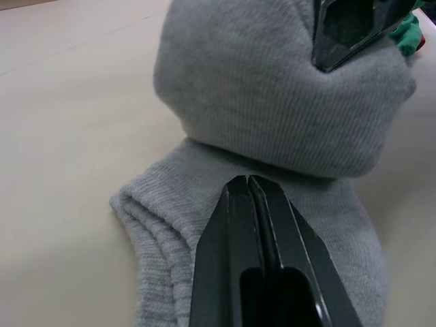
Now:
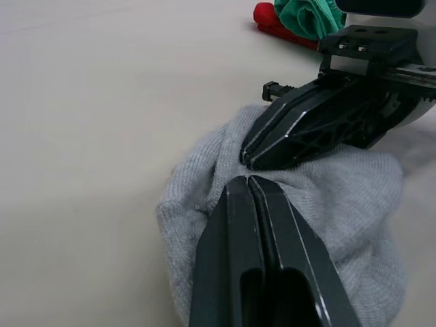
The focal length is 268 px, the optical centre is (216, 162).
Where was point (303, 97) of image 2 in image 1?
moved
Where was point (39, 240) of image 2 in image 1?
out of view
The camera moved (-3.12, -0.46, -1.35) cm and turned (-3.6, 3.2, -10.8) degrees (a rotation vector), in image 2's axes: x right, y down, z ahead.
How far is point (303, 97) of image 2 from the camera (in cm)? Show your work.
Match in image 1: it moved, so can't triangulate
Depth ≈ 12.7 cm
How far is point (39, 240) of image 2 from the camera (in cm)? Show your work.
Match in image 1: out of view, so can't triangulate
Depth ≈ 9.8 cm
